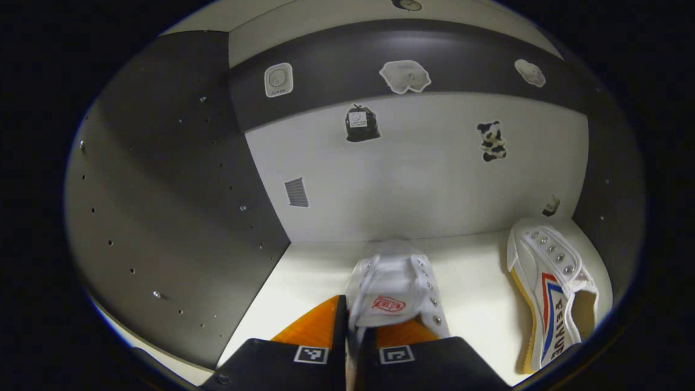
1. how far away is the spot at (394, 64) from the spot at (414, 332)
[centimetres] Answer in a sentence.
From the spot at (414, 332) to the spot at (394, 64) it is 24.4 centimetres.
2. What's the distance to the spot at (190, 224) from the camera position, in centimetres? Answer in a sentence.
The range from the camera to the spot at (190, 224) is 13.9 centimetres.
3. Less than 50 centimetres from the camera: is that where the spot at (402, 232) is?
Yep.
4. Depth of the spot at (306, 172) minus depth of the spot at (414, 332), in centimetres? Answer in a sentence.
From the camera, the spot at (306, 172) is more distant than the spot at (414, 332) by 15.7 centimetres.
